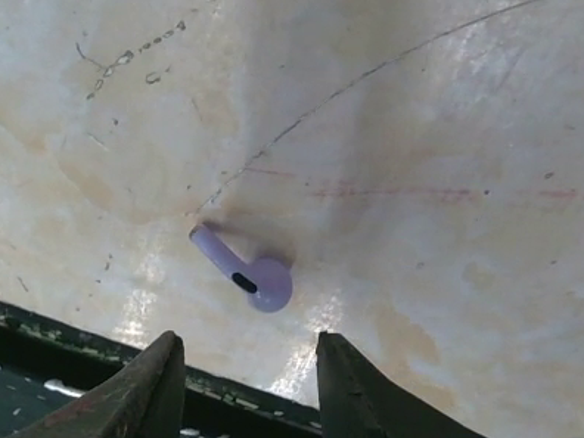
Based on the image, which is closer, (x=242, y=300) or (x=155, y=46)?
(x=155, y=46)

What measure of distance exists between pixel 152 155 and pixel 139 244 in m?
0.030

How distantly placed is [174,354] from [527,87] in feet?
0.323

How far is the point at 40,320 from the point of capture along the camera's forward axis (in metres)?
0.195

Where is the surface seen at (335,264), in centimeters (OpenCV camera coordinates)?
(1.2, 1.3, 16.4)

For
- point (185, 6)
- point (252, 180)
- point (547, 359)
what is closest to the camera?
point (185, 6)

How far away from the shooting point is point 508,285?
162 mm

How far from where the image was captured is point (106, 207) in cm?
16.2

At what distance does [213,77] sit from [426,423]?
92 millimetres

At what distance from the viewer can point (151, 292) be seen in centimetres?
17.7

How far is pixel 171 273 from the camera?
172mm

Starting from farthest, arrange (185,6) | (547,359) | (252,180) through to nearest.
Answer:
1. (547,359)
2. (252,180)
3. (185,6)

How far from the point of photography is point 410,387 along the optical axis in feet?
0.611

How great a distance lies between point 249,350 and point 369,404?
0.097m

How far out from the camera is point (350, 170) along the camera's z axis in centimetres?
14.8

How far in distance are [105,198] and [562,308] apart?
0.132 metres

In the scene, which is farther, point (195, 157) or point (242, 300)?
point (242, 300)

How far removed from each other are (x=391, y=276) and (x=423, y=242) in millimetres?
14

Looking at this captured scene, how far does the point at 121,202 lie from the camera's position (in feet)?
0.525

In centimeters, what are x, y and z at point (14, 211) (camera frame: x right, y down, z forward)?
(-8.1, -0.2, 16.6)

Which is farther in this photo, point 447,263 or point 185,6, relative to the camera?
point 447,263

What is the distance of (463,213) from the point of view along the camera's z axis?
15.1 cm

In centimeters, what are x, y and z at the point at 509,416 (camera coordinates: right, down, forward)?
(7.2, 6.5, 18.9)
